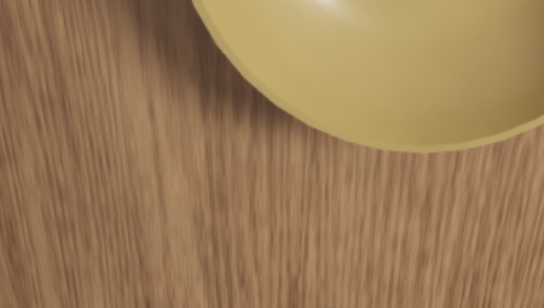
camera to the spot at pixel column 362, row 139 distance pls It's about 27.2 centimetres away.
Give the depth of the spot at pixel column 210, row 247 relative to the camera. I'd estimate 35.2 centimetres.
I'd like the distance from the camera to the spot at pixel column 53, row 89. Close to 32.2 centimetres.
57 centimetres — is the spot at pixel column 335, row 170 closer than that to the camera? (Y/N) Y
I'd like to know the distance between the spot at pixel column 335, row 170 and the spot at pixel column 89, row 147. About 10.6 centimetres apart.
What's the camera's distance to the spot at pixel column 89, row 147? 33.3 centimetres from the camera.
